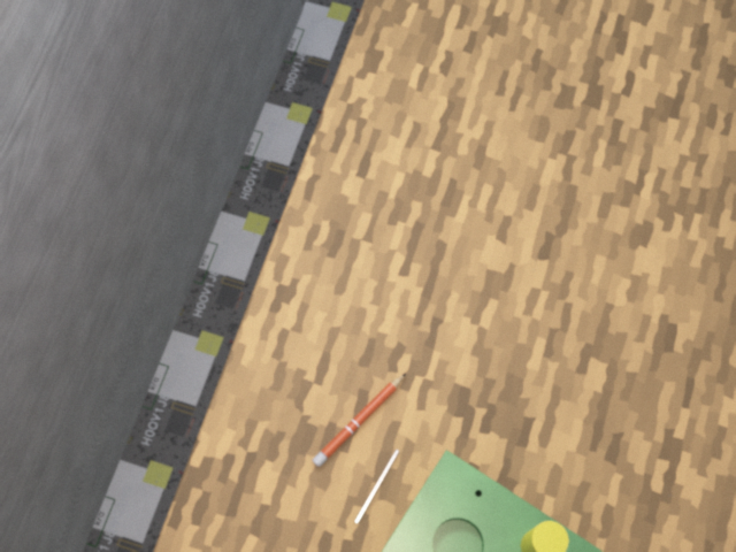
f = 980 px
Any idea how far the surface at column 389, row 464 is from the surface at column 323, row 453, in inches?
Approx. 2.3 inches.
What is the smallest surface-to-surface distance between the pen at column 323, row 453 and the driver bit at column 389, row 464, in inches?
Approx. 1.5 inches.
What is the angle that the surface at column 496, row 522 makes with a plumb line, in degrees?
Approx. 90 degrees.
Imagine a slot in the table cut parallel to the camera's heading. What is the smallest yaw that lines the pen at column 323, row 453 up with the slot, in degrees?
Approx. 46 degrees.
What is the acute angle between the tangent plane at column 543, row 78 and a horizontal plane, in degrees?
Approx. 0 degrees.
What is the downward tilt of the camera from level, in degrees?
Approx. 70 degrees.
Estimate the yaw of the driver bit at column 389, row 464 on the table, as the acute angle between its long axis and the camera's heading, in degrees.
Approx. 32 degrees.
